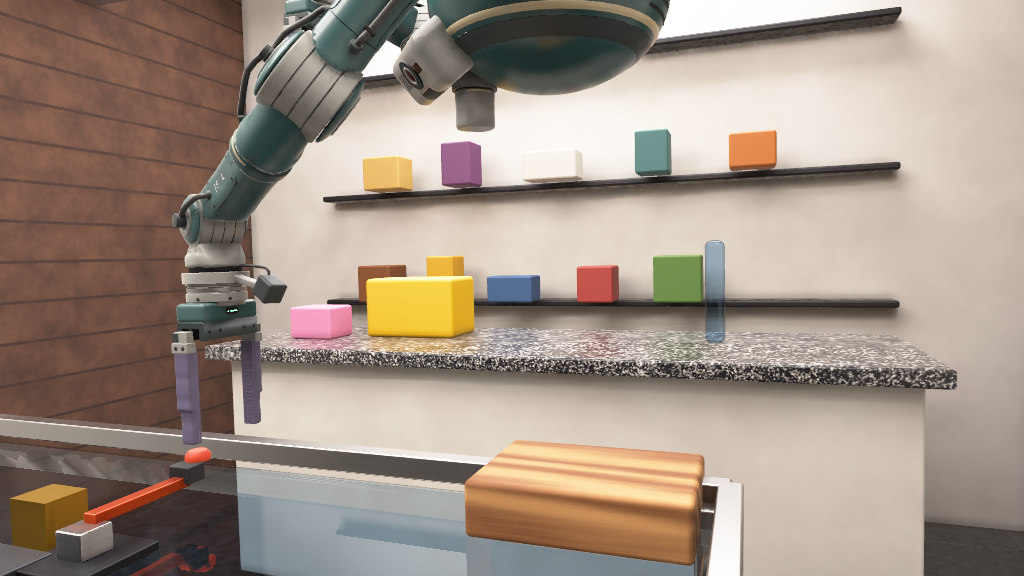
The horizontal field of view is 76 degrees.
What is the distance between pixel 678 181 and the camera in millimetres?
2869

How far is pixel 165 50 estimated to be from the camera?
324.5 centimetres

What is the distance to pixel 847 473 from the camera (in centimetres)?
171.8

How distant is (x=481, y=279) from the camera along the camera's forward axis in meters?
3.334

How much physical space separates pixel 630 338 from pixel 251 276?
2471 millimetres

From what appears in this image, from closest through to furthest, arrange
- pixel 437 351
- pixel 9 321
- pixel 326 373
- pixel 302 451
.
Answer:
pixel 302 451 → pixel 437 351 → pixel 326 373 → pixel 9 321

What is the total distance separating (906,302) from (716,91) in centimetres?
119.5

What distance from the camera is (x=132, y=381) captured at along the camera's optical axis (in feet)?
10.046

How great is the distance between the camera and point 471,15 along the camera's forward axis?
27.70 inches

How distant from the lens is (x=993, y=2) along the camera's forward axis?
2544 mm

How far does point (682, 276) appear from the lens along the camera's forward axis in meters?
2.746

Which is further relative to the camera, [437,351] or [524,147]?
[524,147]

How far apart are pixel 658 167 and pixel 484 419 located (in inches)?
52.84

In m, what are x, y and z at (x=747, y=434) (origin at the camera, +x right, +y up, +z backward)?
(0.646, -0.402, -1.797)

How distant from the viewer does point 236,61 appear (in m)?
3.697

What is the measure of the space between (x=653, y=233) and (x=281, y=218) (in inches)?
82.35

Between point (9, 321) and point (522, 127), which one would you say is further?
point (522, 127)

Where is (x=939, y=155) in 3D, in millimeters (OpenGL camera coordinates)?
(1719, 533, -2633)

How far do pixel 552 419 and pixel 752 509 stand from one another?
607 millimetres

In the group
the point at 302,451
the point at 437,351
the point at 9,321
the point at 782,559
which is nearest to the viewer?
the point at 302,451

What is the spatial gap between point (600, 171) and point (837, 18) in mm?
1135

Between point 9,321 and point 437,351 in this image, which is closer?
point 437,351

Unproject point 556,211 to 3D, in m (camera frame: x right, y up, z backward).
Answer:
(0.216, 0.372, -3.181)
